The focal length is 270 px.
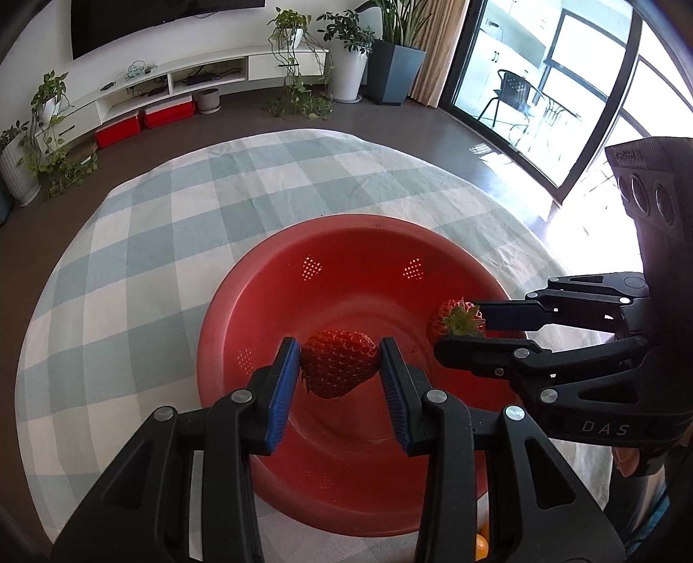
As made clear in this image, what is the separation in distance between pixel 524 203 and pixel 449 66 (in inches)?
56.50

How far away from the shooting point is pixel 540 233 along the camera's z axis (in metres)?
1.17

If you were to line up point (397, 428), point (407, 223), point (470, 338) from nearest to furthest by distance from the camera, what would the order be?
point (397, 428) → point (470, 338) → point (407, 223)

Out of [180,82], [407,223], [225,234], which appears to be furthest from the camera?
[180,82]

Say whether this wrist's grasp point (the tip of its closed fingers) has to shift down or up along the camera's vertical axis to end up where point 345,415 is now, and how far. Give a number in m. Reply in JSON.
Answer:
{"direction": "down", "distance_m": 0.056}

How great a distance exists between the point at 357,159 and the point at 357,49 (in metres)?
1.69

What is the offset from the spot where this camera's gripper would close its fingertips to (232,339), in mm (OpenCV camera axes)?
(-56, -2, 2)

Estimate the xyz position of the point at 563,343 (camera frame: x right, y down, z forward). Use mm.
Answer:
(249, 73, 209)

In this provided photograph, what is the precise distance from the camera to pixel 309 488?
0.307 feet

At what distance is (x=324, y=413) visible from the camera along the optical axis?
0.16 m

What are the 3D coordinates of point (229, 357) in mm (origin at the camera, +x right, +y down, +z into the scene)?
(-56, 42, 126)

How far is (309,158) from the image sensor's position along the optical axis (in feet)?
1.06

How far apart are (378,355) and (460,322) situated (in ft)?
0.16

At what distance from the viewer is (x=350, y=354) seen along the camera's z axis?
4.64 inches

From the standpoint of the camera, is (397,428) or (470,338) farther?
(470,338)

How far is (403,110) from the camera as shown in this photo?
1.80m

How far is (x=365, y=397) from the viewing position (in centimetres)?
16.7

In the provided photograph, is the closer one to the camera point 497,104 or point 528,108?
point 528,108

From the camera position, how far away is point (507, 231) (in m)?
0.30

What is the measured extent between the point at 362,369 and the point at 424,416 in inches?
1.90

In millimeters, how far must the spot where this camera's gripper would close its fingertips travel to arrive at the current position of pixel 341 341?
12

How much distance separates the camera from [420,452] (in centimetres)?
6.6

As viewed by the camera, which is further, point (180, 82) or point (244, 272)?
point (180, 82)

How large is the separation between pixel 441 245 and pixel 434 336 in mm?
77

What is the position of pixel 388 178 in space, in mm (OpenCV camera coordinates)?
(64, -126, 320)

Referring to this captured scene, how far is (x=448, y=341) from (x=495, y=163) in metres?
1.98

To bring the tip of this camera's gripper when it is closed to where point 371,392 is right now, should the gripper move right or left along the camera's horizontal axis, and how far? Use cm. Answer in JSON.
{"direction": "right", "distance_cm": 2.3}
